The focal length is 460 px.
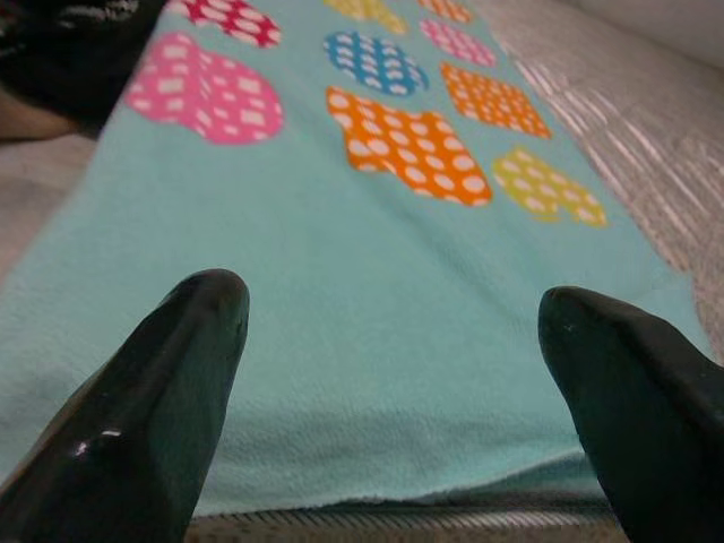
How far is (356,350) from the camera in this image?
0.786 ft

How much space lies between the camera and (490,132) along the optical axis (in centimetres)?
50.1

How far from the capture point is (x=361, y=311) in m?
0.26

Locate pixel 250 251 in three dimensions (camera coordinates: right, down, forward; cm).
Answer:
(-6.5, -1.1, 25.8)

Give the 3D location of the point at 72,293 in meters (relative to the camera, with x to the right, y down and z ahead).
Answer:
(-0.131, 0.010, 0.204)

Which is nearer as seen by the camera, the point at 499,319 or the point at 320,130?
the point at 499,319

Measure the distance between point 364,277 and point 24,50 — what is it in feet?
3.06

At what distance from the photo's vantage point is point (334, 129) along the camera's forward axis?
1.262ft

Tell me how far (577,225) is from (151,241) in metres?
0.36

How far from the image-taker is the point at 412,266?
0.988 ft

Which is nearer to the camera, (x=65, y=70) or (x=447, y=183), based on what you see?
(x=447, y=183)

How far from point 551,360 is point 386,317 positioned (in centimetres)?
16.6

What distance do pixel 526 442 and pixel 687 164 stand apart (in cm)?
66.6

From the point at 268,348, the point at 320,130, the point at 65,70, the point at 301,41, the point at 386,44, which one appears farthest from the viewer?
the point at 65,70

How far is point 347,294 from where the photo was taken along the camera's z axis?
26.3cm

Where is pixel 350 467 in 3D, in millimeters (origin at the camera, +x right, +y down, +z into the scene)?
(-8, 92, 216)

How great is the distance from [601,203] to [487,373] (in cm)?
31.0

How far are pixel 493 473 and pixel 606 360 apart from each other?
0.19 meters

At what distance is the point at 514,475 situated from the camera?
0.811 ft

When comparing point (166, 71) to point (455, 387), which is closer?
point (455, 387)

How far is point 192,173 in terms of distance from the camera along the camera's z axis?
28.4 centimetres

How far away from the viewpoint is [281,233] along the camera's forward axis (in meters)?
0.28

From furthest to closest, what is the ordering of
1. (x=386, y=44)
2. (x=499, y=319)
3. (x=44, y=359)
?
(x=386, y=44) → (x=499, y=319) → (x=44, y=359)
